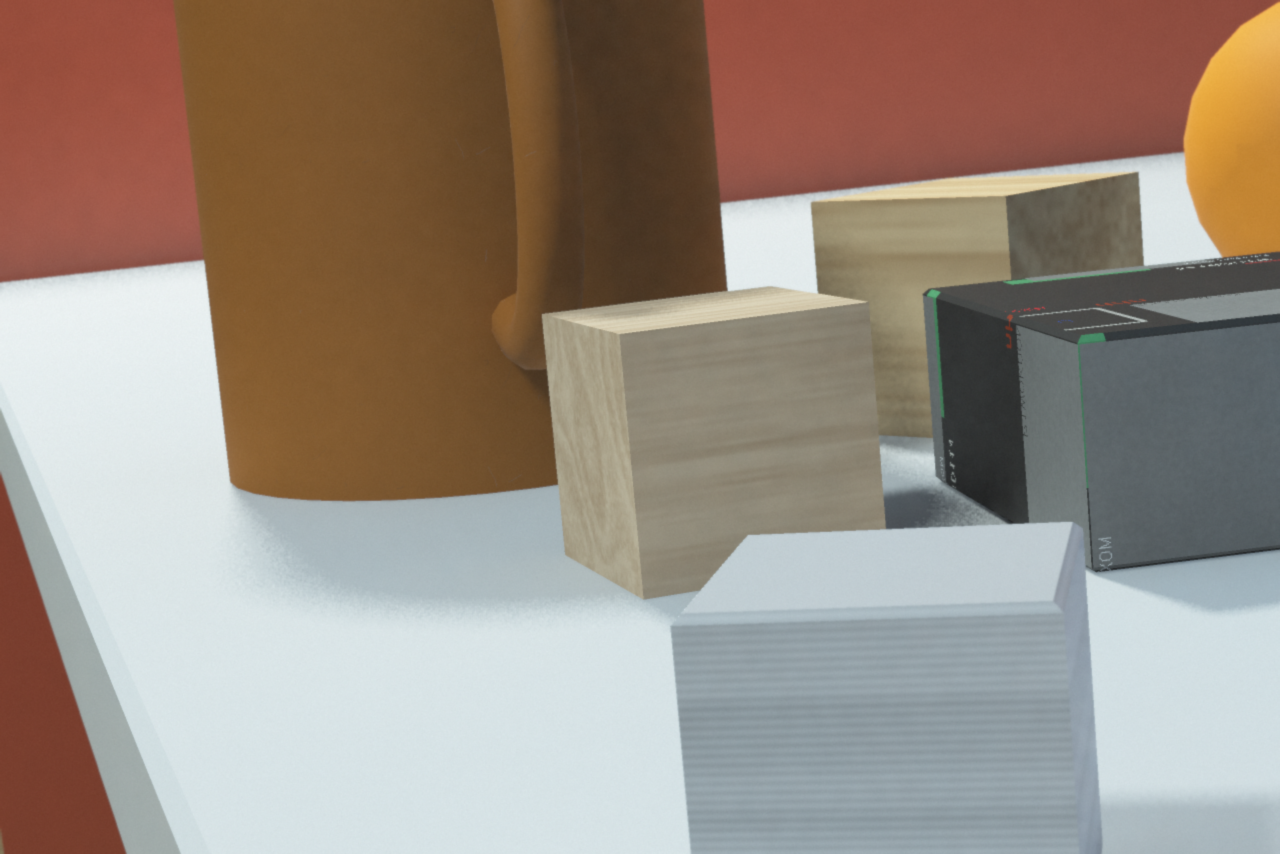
- depth reading for the cube @ (710, 429) (cm): 30.1
- viewer distance to the spot at pixel (1126, 237) (cm): 40.9
- the spot at pixel (720, 10) depth (from camera) (cm): 104.4
- the spot at pixel (1106, 7) distance from viewpoint (cm): 109.9
- the spot at pixel (835, 776) depth (from camera) (cm): 17.0
- dist the spot at pixel (1126, 237) to the spot at pixel (612, 402) (cm): 14.0
